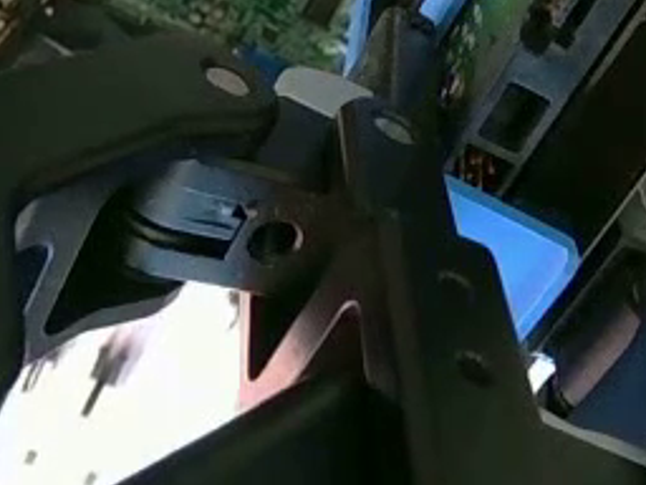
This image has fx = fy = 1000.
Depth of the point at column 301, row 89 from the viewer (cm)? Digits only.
12.8

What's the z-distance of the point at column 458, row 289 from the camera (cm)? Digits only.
9.3

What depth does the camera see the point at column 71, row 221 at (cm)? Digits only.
9.8

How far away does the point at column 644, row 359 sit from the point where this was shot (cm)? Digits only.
11.5

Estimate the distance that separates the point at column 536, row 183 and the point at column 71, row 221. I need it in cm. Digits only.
6.3

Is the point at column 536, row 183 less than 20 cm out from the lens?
Yes

